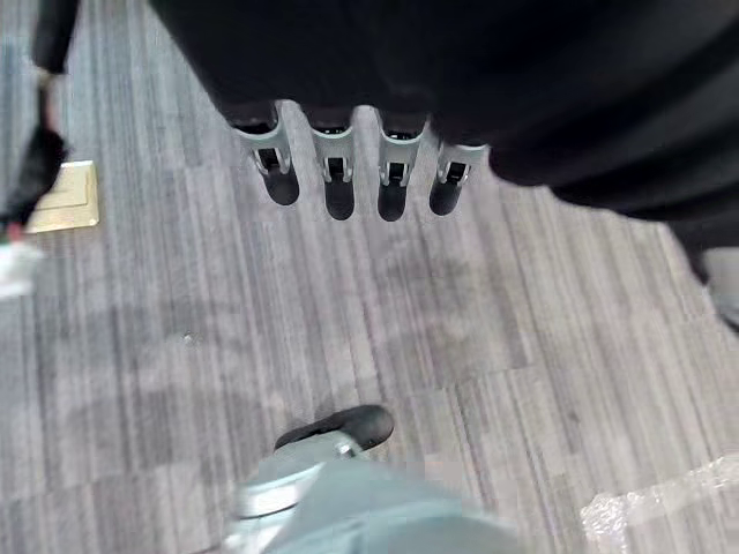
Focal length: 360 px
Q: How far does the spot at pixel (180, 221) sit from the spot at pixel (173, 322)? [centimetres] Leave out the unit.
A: 17.4
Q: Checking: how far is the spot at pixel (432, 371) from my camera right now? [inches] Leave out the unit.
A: 24.4
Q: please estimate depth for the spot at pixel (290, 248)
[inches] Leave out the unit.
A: 24.8
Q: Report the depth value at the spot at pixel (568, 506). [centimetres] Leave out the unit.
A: 61.1
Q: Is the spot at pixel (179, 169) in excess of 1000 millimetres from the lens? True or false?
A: False
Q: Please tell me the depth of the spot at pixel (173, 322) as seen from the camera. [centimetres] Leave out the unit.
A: 57.3
